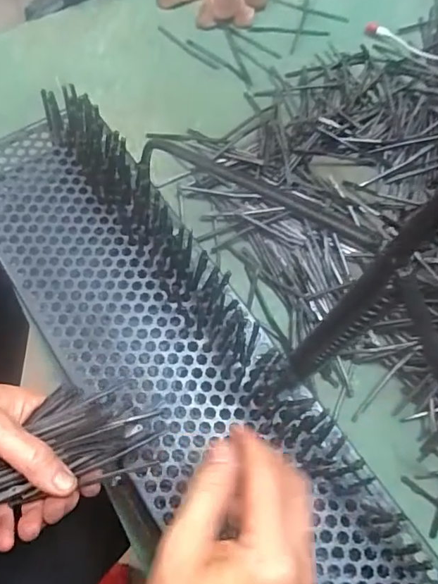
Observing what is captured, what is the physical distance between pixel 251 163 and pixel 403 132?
0.574ft

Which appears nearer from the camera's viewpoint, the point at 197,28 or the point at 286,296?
the point at 286,296

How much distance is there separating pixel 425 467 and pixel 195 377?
0.712 ft

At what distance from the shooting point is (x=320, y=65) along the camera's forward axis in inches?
23.81

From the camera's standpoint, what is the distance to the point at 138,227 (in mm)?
393

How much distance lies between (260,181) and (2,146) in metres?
0.254

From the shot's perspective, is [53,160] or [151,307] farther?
[53,160]

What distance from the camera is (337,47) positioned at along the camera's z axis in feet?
2.034

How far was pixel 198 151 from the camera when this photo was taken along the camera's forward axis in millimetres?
521

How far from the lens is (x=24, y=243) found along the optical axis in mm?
379

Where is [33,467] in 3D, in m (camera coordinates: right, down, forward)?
(-0.106, 0.099, 0.257)

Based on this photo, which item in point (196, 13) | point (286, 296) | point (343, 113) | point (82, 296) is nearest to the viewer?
point (82, 296)

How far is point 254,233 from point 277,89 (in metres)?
0.196

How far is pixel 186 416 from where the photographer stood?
335 millimetres

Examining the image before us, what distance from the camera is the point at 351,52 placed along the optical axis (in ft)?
2.023

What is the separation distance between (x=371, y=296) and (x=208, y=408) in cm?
15.0

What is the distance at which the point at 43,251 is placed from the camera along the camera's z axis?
37.7 cm

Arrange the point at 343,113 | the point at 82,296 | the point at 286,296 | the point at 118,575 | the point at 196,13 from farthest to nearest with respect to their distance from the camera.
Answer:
the point at 118,575, the point at 196,13, the point at 343,113, the point at 286,296, the point at 82,296

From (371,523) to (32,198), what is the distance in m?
0.352

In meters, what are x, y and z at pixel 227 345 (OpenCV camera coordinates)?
(0.004, 0.041, 0.359)

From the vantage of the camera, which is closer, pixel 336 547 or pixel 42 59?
pixel 336 547

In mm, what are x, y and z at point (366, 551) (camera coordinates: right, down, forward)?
(91, 166, 312)

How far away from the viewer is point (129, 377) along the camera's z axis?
1.119ft
